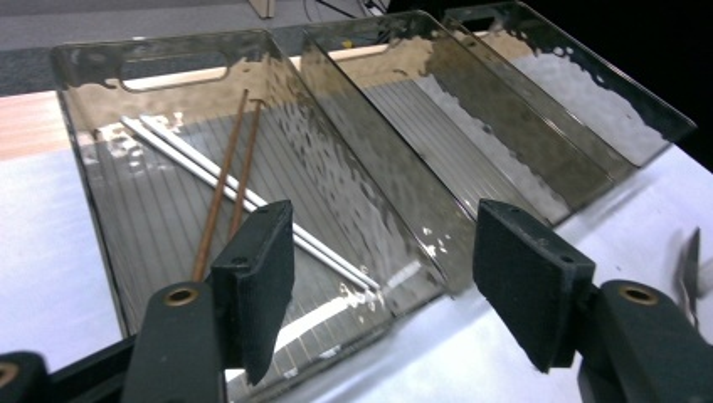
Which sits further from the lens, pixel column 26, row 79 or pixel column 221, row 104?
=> pixel column 26, row 79
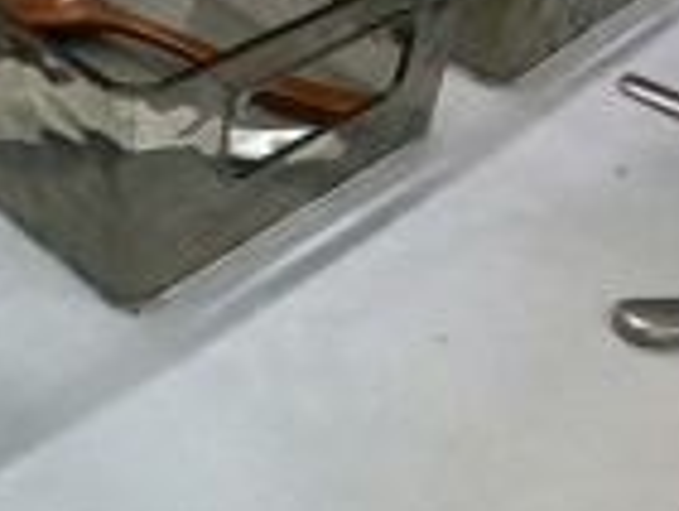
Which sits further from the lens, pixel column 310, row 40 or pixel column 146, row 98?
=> pixel column 310, row 40
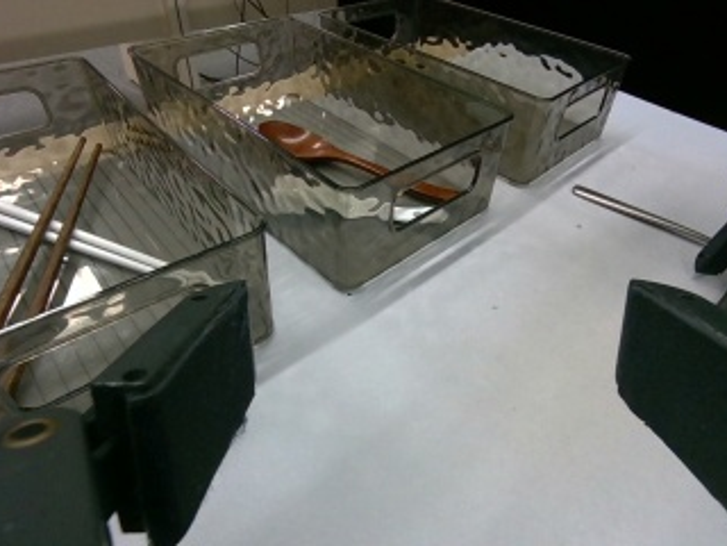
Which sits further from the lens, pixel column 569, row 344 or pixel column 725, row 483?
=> pixel column 569, row 344
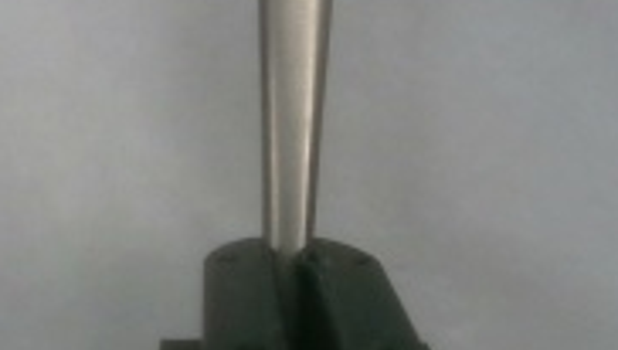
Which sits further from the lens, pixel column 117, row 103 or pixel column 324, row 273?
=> pixel column 117, row 103
